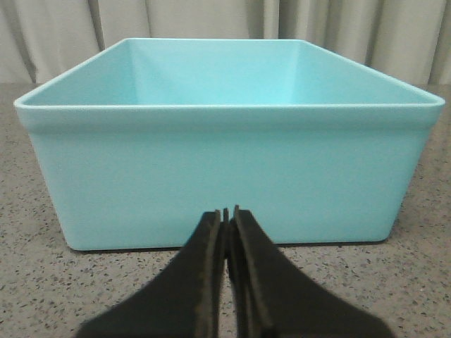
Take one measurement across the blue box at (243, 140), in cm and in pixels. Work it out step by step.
Real span ≈ 22.2 cm
Edge pixels: (34, 147), (428, 134)
Apparent span = √((428 − 34)² + (147 − 134)²) = 394 px
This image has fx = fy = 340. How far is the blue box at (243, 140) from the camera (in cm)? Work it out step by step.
Distance = focal length × real span ÷ apparent span = 340 × 22.2 ÷ 394 = 19.2 cm
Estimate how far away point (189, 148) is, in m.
0.194
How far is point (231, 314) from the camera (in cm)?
19.4
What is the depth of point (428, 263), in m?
0.225
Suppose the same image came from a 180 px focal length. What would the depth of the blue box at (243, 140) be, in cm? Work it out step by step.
Distance = focal length × real span ÷ apparent span = 180 × 22.2 ÷ 394 = 10.1 cm
